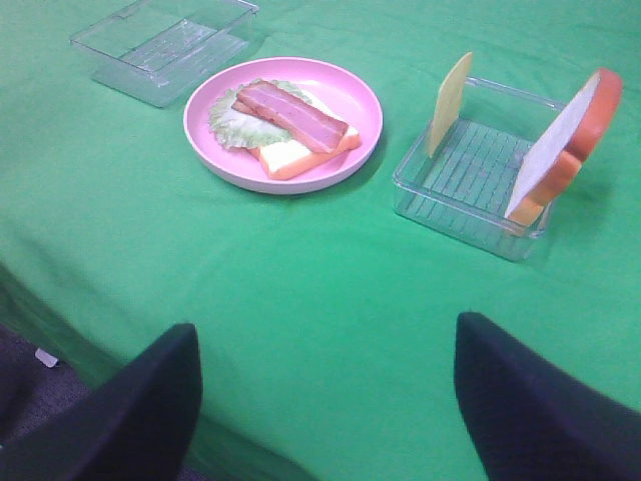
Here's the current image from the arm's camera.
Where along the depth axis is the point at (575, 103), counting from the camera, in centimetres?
Approx. 43.1 centimetres.

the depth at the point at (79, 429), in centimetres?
Approx. 7.5 centimetres.

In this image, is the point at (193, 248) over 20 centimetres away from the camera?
Yes.

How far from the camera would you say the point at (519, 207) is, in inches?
Approx. 17.3 inches.

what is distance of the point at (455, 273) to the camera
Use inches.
Approx. 16.9 inches.

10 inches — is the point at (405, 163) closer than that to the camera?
No.

